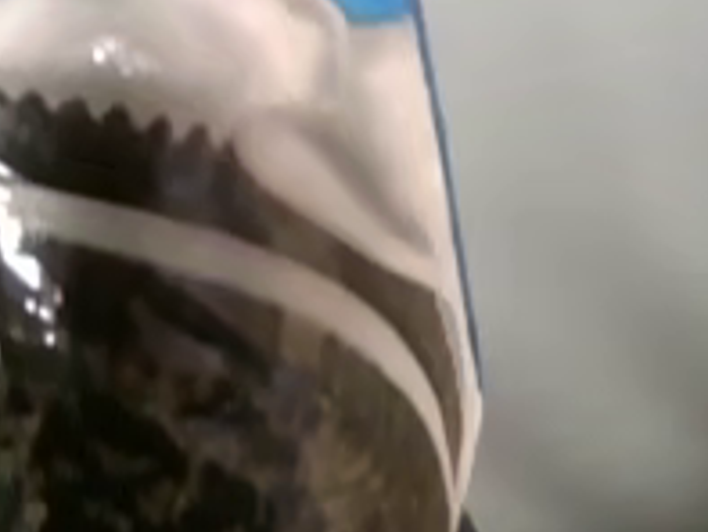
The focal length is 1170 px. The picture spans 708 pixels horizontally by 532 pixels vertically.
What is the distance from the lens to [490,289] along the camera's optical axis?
215 mm

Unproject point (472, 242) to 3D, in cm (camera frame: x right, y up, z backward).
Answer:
(2.0, 0.5, -20.9)

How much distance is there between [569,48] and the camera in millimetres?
201

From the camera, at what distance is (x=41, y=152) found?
62mm

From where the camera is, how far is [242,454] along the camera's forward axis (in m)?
0.07

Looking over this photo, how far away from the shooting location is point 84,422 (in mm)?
65

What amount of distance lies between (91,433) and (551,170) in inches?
6.11

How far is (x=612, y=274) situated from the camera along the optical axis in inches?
8.86

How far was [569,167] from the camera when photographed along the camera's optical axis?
0.21m

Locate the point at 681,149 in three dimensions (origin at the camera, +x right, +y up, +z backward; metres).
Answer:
(0.060, 0.022, -0.220)

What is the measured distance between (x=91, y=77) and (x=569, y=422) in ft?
0.61

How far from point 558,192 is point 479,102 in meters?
0.03

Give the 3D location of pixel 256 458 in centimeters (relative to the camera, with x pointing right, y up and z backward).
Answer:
(-0.5, -1.0, -6.6)

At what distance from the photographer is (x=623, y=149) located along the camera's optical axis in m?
0.21

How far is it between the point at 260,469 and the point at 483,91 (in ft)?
0.46

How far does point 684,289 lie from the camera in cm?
23.4

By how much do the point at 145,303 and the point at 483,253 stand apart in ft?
0.49
